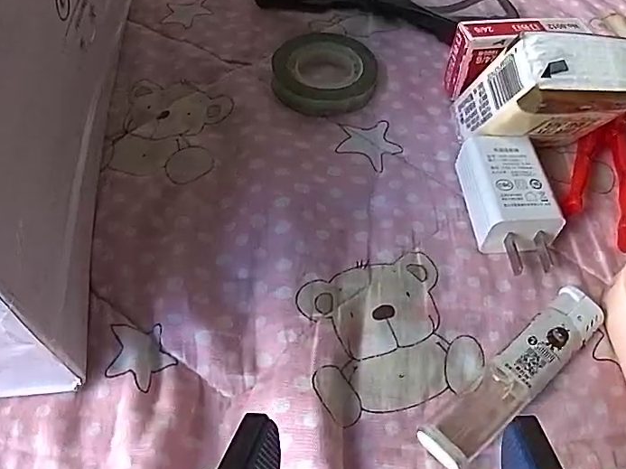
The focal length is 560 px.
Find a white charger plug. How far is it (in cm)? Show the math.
Location: (509, 196)
Edge pixels: (468, 214), (551, 191)
Span in the image = √((551 - 468)² + (214 - 191)²) = 86 px
True span ≈ 3.3 cm
Distance = focal length · true span / span in the image = 560 · 3.3 / 86 = 21.5 cm
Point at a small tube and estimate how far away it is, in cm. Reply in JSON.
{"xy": [521, 372], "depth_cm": 17.6}
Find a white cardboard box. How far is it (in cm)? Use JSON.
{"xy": [11, 106], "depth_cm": 10.9}
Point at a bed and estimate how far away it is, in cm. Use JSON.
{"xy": [246, 250], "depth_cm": 18.9}
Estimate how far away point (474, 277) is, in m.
0.199
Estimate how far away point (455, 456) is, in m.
0.158
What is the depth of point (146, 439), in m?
0.147
